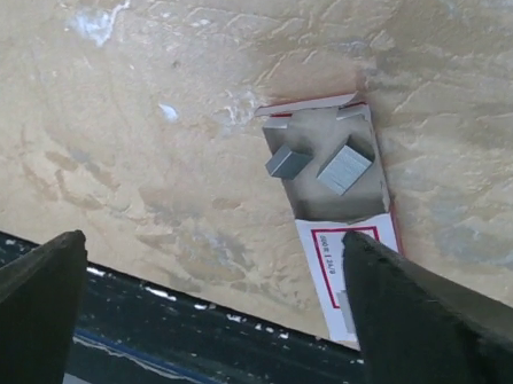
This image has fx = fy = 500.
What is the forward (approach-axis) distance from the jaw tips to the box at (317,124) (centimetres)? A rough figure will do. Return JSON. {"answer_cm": 6}
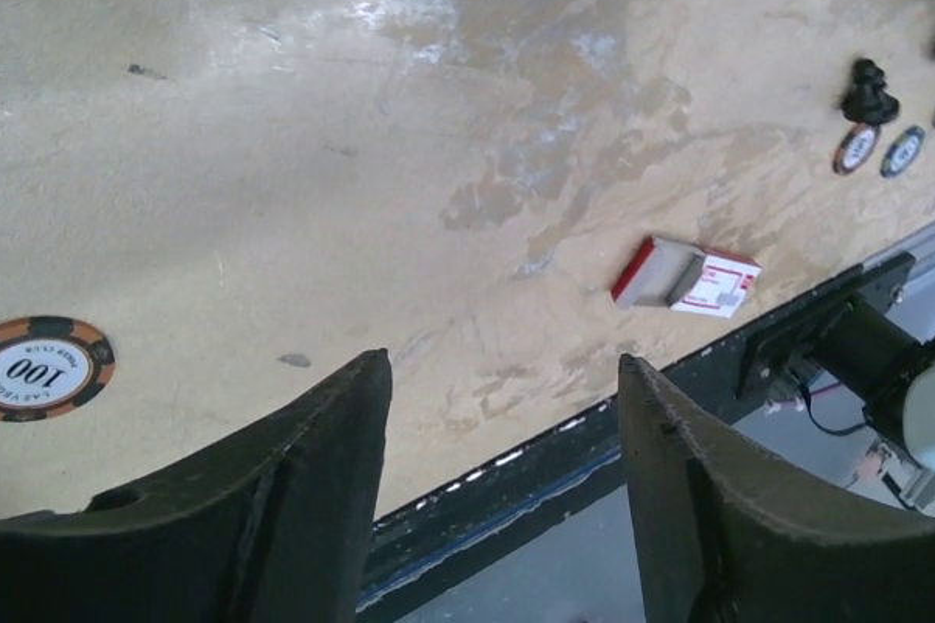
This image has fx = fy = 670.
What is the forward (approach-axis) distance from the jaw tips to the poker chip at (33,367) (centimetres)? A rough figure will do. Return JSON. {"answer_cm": 3}
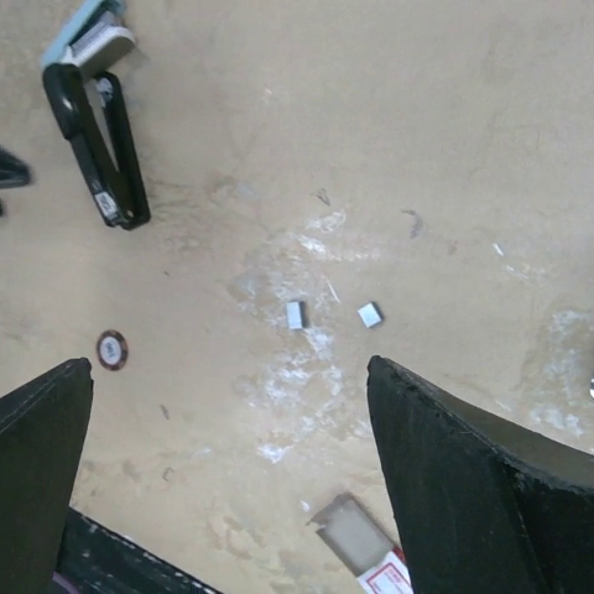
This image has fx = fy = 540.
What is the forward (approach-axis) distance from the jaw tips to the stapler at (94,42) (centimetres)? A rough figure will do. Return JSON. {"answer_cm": 41}
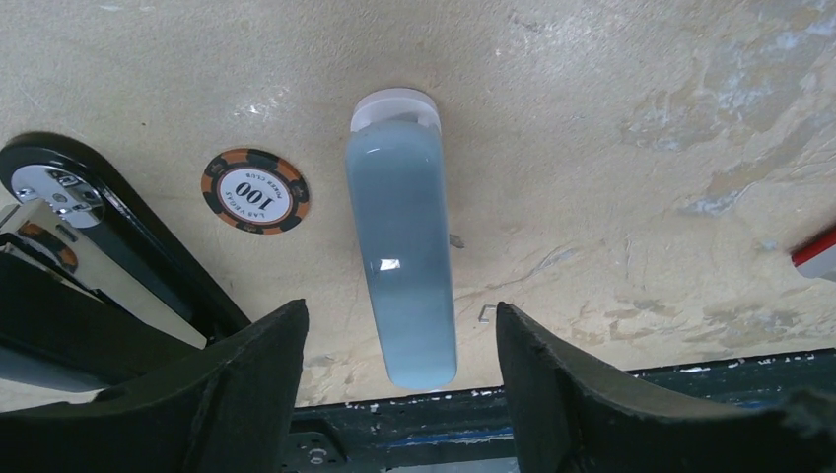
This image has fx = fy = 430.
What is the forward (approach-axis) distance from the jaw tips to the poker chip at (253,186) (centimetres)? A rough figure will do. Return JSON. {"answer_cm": 4}
